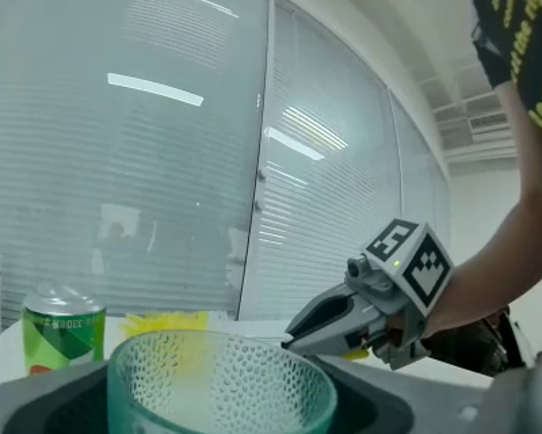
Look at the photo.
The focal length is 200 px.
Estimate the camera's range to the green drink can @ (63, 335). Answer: 6.8 cm or so.
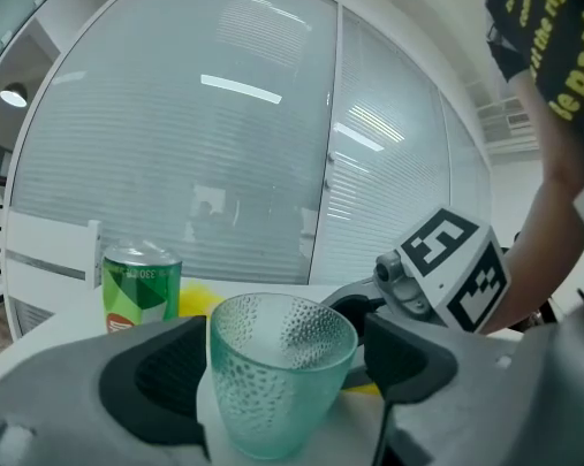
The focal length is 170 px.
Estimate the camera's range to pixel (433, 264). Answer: 10.0 cm or so.
